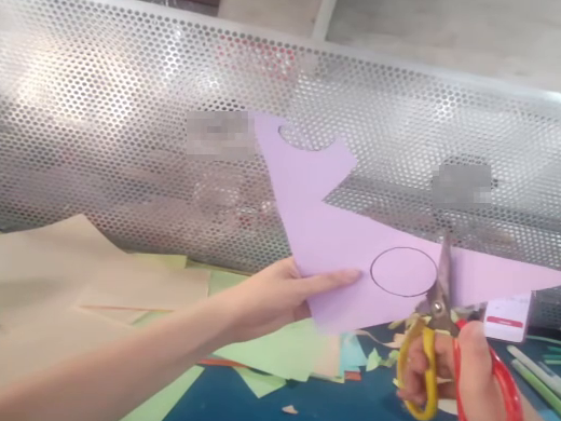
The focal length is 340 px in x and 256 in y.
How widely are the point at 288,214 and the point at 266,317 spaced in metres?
0.11

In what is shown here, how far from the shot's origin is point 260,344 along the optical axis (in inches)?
15.89

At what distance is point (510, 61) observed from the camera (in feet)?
5.92

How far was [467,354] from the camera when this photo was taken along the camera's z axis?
0.663ft

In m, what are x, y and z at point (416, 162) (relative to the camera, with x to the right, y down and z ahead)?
(0.404, -0.186, 0.961)

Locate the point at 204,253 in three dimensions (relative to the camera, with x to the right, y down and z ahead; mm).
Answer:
(-130, 101, 628)

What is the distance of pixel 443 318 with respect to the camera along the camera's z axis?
25.2 cm

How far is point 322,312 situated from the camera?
273mm

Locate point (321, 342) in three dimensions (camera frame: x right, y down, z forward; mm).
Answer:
(53, 220, 420)

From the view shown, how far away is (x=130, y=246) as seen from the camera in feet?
2.10

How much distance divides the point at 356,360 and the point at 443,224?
29.70 inches

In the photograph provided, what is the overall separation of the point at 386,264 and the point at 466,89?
0.84 m

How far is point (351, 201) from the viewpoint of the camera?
38.67 inches

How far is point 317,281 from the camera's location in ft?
0.88

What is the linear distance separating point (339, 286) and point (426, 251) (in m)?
0.09

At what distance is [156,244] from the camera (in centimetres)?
63.4

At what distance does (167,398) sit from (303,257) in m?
0.21

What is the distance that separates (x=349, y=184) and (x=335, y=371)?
696 millimetres
